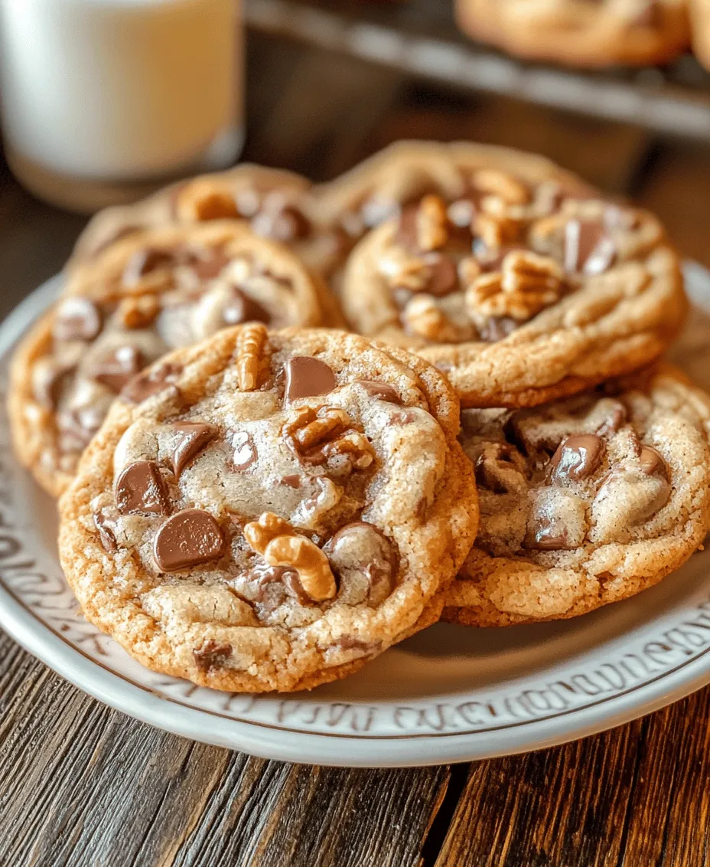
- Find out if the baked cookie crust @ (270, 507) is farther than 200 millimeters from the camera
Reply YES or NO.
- YES
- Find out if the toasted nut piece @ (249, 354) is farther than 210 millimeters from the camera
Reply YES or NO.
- YES
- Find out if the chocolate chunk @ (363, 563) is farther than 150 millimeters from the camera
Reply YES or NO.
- YES
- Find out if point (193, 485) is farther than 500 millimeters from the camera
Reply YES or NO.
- NO
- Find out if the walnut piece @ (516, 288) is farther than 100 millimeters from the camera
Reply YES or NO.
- YES
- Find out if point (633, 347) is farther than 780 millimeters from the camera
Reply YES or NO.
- NO
